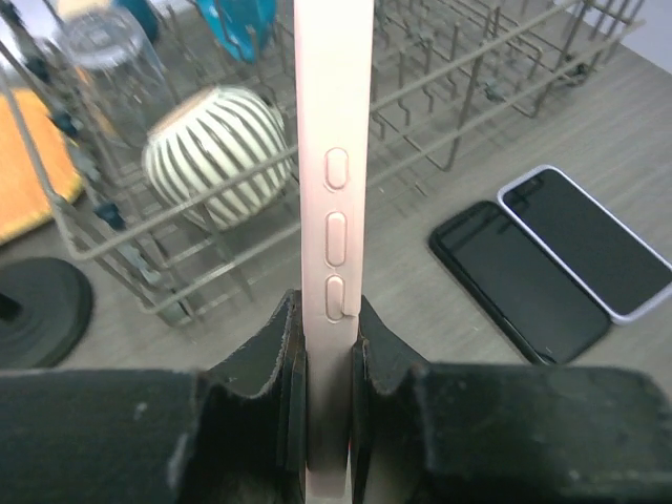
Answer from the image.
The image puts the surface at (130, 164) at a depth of seventeen inches.
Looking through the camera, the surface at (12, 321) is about thirteen inches away.
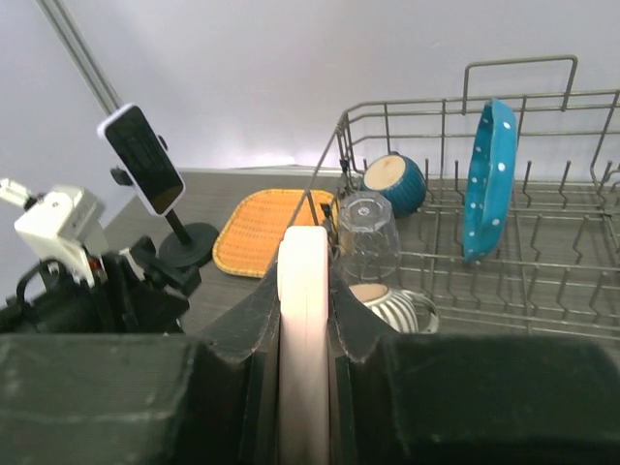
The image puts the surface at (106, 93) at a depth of thirty-two inches.
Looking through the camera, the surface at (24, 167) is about twenty-seven inches away.
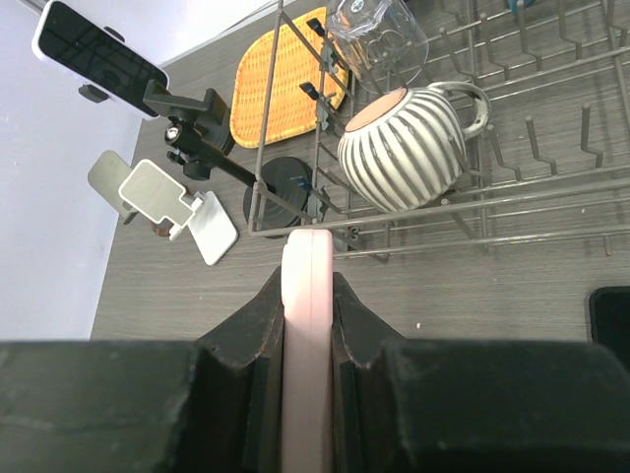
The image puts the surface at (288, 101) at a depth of twenty-two inches.
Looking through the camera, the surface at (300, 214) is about fourteen inches away.
